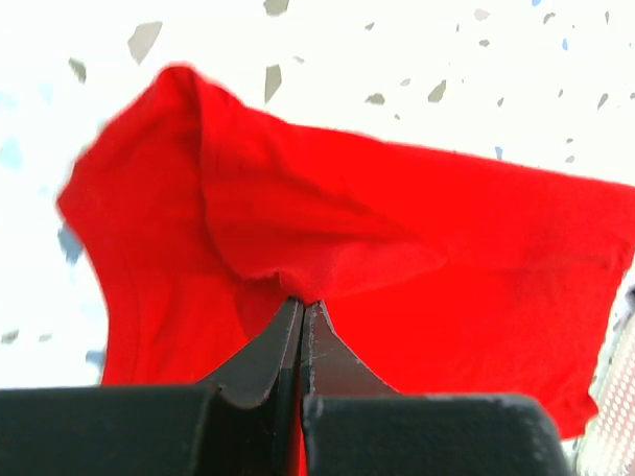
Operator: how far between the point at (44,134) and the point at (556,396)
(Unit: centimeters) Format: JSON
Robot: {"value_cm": 60.1}
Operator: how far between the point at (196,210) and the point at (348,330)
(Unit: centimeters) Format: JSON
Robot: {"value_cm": 16.0}
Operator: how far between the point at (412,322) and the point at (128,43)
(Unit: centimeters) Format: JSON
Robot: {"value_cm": 29.8}
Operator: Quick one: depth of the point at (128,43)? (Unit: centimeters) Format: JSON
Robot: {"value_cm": 21.2}
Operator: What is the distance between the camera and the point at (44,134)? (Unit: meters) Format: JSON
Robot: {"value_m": 0.206}
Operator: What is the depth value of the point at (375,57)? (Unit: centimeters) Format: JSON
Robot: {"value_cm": 27.9}
